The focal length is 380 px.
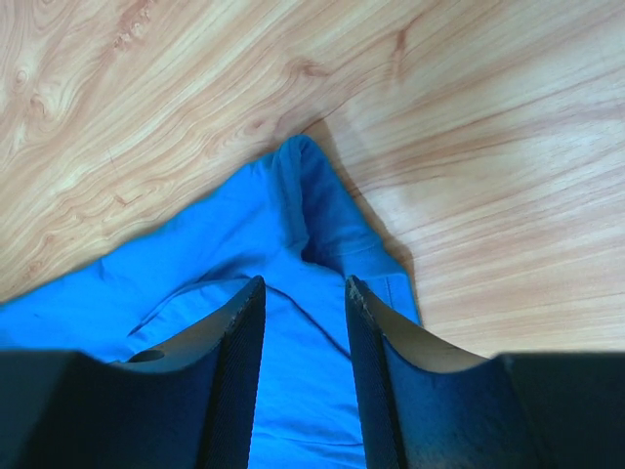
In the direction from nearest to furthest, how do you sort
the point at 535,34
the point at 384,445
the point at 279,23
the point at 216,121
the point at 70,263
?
the point at 384,445 < the point at 535,34 < the point at 279,23 < the point at 216,121 < the point at 70,263

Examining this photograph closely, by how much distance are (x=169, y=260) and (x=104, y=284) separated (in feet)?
0.288

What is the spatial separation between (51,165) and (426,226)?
0.250 metres

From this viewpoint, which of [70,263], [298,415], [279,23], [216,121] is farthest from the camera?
[70,263]

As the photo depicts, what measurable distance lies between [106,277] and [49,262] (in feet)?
0.262

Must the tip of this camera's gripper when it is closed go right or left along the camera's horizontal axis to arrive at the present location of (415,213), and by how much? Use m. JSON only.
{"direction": "right", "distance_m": 0.049}

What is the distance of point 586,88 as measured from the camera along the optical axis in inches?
4.86

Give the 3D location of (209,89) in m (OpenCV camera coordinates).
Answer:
(-0.047, -0.068, 0.180)

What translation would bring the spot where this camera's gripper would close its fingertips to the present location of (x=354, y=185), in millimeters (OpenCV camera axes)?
(23, -42, 25)

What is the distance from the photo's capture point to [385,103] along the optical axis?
0.151 meters

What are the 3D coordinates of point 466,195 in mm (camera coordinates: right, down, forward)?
(66, -15, 157)

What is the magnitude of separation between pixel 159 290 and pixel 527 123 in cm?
24.3

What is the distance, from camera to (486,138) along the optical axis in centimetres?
14.3

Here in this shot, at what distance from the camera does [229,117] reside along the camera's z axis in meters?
0.183

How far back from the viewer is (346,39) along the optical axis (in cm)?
14.5

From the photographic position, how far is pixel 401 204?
170 millimetres

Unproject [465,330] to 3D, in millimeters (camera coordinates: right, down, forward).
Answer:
(79, 49, 189)

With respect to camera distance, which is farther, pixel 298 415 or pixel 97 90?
pixel 298 415

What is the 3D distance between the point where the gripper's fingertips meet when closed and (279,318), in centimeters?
8.8

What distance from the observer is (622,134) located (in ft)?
0.412

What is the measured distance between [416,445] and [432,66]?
12.6cm

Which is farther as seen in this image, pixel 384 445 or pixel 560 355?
pixel 384 445

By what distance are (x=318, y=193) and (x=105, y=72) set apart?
132 millimetres

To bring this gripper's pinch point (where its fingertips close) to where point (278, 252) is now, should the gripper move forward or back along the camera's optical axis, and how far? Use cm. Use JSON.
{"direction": "forward", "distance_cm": 5.4}

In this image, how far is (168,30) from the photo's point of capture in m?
0.173

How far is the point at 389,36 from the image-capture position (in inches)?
5.47

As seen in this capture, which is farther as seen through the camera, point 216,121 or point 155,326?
point 155,326
